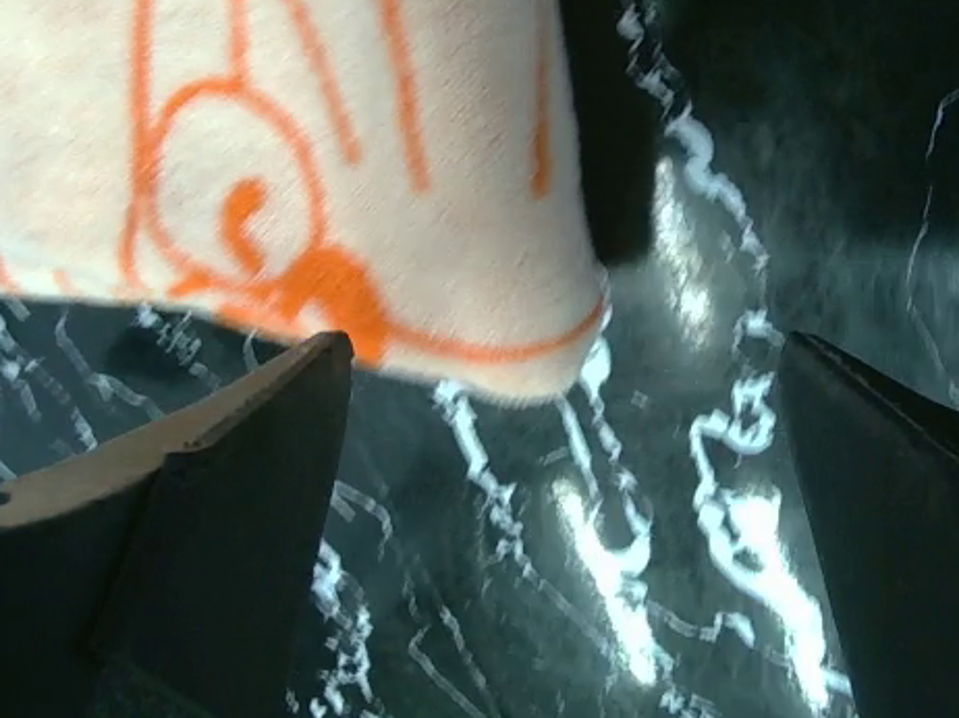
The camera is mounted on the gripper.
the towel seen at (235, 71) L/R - Left
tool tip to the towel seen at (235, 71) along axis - 0.059 m
